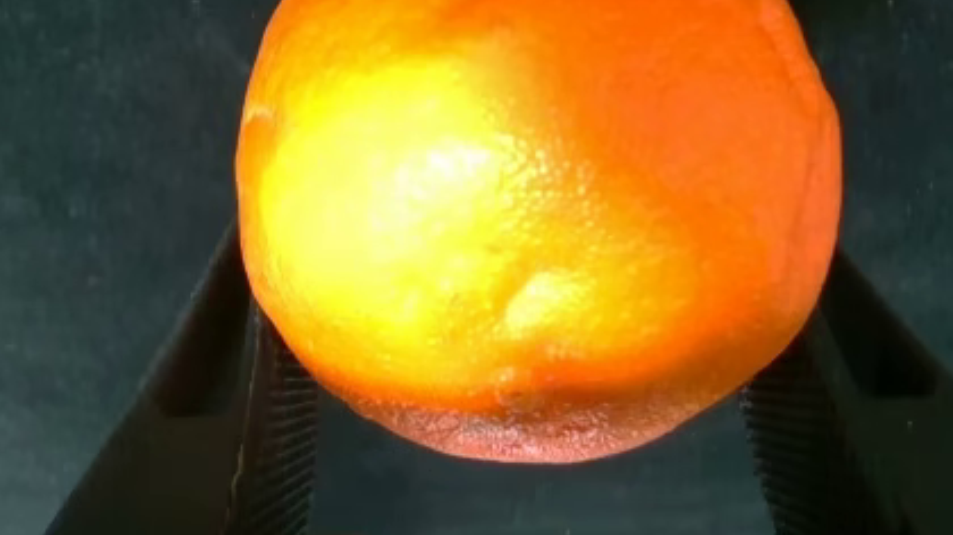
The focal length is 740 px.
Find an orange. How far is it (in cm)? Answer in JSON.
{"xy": [541, 150], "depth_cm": 6.1}
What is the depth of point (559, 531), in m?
0.229
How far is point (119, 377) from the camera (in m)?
0.169
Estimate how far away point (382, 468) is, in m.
0.200
